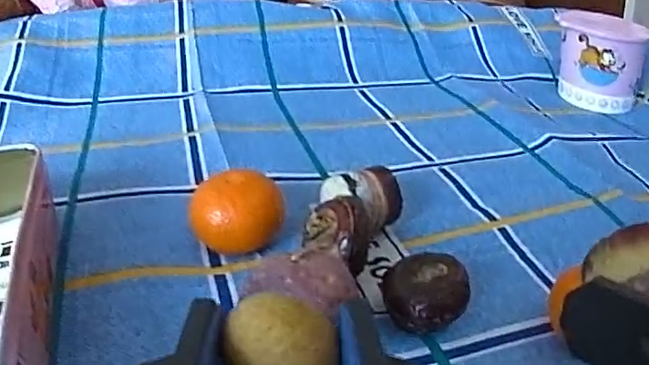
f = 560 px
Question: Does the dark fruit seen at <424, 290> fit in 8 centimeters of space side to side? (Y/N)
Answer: Y

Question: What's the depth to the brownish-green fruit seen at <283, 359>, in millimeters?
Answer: 104 millimeters

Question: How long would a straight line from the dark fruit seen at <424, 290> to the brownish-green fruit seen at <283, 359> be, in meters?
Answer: 0.130 meters

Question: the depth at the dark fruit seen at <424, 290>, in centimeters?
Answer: 21.9 centimeters

